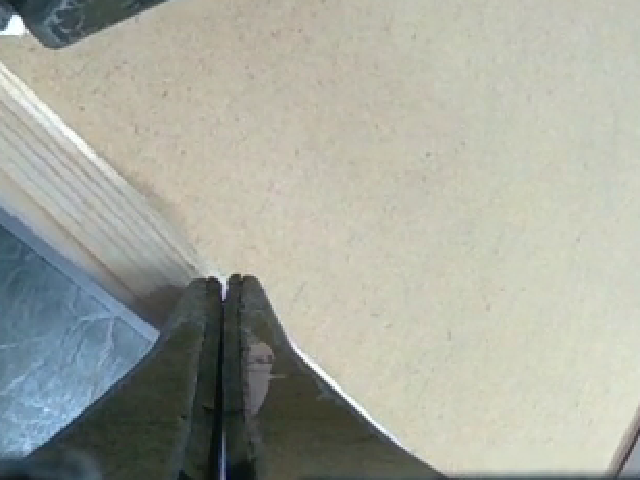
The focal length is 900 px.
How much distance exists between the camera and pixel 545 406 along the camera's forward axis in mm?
313

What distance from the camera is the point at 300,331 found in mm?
200

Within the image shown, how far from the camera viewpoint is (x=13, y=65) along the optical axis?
12.4cm

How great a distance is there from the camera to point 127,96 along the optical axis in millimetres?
141

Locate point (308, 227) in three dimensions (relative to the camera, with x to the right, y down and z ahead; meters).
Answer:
(-0.003, -0.003, 0.189)

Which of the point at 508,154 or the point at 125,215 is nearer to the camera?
the point at 125,215

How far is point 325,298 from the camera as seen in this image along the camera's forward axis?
0.202m

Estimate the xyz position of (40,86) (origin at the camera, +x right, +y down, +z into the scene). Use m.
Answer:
(-0.041, -0.023, 0.128)

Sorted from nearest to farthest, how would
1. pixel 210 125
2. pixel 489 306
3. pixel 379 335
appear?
pixel 210 125
pixel 379 335
pixel 489 306

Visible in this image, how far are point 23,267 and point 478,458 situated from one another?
0.181 meters

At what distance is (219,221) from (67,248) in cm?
4.5

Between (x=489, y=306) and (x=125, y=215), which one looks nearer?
(x=125, y=215)

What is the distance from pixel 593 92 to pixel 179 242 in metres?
0.167

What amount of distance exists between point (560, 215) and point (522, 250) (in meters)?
0.020

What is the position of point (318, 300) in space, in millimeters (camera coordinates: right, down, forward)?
(-1, 13, 201)

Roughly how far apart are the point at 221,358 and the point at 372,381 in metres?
0.122

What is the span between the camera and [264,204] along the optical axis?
177 millimetres

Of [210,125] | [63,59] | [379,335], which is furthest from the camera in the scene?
[379,335]

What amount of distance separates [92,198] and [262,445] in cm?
6.0

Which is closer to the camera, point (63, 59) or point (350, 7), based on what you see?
point (63, 59)

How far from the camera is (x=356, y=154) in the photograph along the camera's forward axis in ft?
0.634

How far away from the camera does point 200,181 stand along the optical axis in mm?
161

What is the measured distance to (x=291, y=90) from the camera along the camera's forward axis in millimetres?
171
